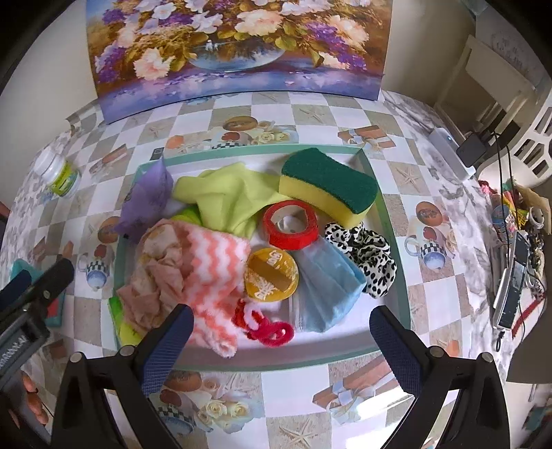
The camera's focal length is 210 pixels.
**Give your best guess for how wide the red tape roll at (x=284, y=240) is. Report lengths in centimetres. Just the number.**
4.9

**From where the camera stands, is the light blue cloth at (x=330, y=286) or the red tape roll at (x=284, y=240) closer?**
light blue cloth

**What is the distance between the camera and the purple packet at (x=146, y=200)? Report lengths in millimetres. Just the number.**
183

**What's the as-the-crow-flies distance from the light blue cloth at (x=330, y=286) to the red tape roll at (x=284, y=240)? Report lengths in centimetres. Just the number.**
6.0

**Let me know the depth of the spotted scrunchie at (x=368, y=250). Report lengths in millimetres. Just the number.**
189

